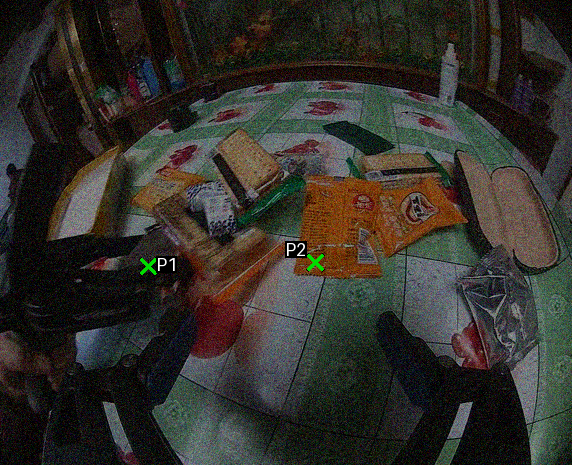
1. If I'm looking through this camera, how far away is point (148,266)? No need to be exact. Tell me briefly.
Estimated at 5 inches.
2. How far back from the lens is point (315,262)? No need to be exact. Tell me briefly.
Point (315,262) sits about 7 inches away.
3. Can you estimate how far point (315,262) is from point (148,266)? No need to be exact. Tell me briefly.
Around 5 inches, point to point.
